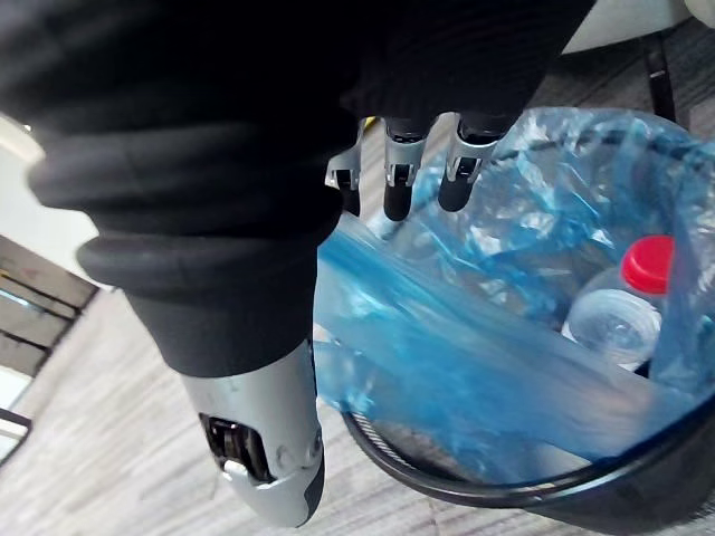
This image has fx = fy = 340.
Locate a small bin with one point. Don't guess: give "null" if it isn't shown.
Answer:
column 504, row 493
